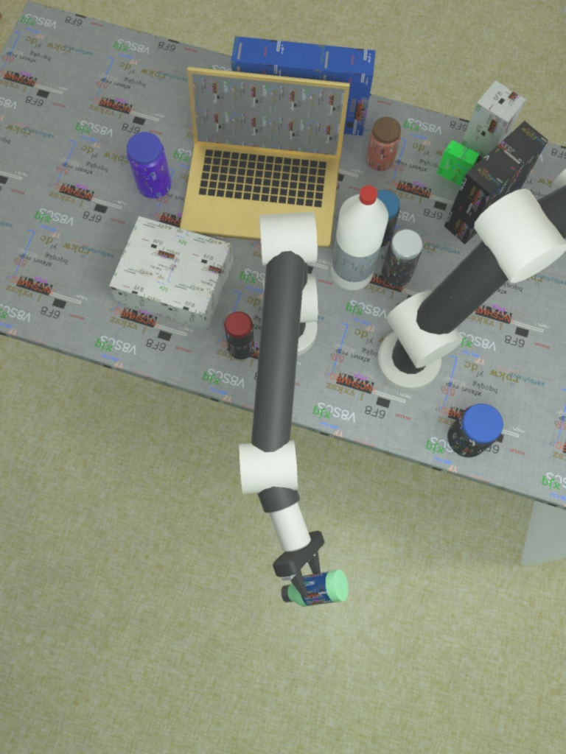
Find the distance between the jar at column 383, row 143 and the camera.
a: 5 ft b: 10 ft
a
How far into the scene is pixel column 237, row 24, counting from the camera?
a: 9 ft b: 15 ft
a
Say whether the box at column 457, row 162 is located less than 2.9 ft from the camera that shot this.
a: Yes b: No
b
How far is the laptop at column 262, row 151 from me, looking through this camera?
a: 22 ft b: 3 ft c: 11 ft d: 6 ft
d
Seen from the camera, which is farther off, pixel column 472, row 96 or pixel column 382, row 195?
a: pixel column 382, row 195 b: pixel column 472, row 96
b
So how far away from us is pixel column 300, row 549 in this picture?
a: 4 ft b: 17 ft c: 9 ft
a
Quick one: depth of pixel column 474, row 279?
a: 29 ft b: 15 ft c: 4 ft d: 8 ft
c
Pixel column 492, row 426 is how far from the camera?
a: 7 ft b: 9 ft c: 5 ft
c
